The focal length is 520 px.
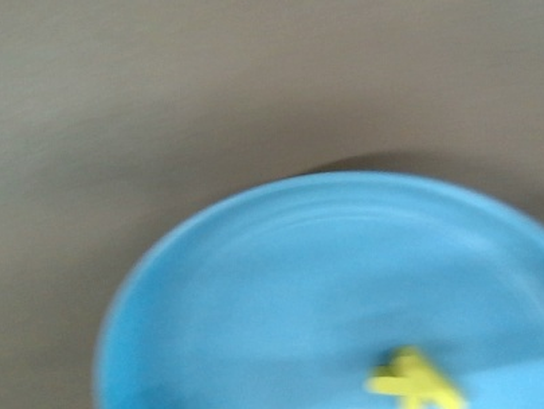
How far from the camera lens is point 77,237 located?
0.211 m

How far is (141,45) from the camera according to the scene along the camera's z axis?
184 millimetres

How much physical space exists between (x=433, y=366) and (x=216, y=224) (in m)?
0.097

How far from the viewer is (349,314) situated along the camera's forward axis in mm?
191

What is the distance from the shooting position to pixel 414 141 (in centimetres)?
17.5

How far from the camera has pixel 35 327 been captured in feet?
0.746

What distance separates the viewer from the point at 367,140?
178 mm

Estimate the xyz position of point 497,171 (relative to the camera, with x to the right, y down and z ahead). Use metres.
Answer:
(0.077, -0.011, 0.172)

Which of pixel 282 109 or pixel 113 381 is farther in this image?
pixel 113 381

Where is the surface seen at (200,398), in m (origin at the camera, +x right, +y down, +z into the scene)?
(-0.029, 0.081, 0.214)

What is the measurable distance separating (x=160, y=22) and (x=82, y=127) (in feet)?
0.158

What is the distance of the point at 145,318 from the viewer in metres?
0.196

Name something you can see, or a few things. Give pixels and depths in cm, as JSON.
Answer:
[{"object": "blue plate", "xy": [289, 264], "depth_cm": 18.8}]

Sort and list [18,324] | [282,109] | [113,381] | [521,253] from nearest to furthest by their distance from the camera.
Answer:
[521,253], [282,109], [113,381], [18,324]

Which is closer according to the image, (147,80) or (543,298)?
(543,298)

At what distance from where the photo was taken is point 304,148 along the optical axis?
0.600 ft

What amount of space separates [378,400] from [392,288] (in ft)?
0.163

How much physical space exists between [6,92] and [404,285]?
0.160m
